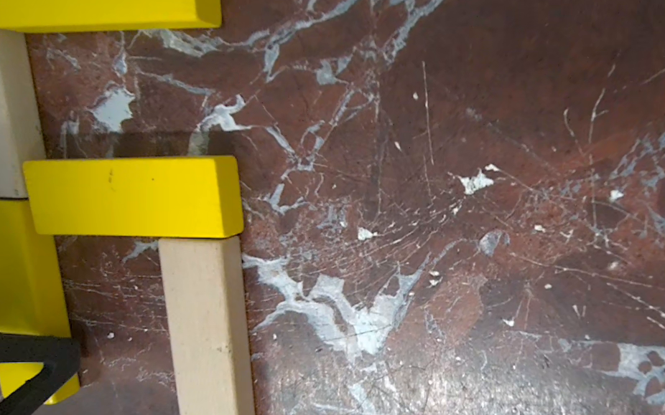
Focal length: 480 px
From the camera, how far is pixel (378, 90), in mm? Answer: About 191 mm.
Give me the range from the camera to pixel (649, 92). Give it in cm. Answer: 15 cm.
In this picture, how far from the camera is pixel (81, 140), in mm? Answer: 250 mm from the camera.
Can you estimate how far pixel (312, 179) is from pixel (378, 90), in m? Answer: Approximately 0.04 m.
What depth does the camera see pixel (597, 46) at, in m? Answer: It's 0.16 m away.
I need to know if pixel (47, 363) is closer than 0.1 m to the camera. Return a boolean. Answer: False
